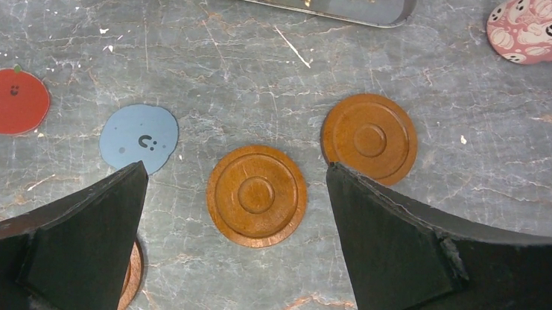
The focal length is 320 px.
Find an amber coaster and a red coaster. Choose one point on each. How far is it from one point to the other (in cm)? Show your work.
Amber coaster: pixel (257, 186), depth ≈ 35.4 cm
Red coaster: pixel (11, 97), depth ≈ 37.1 cm
Gap across the image ≈ 30.1 cm
Depth gap = 37.1 - 35.4 = 1.7 cm
Distance = √(gap across the image² + depth gap²) = √(30.1² + 1.7²) = 30.1 cm
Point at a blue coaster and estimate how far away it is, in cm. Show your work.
Location: (141, 131)
Opposite edges: (102, 131), (175, 144)
Size in pixels = √((175 - 102)² + (144 - 131)²) = 74 px
True size ≈ 8.5 cm
Distance = focal length · true size / size in pixels = 320 · 8.5 / 74 = 36.8 cm
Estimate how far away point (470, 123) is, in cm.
38.3
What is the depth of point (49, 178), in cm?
35.6
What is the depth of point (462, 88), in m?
0.391
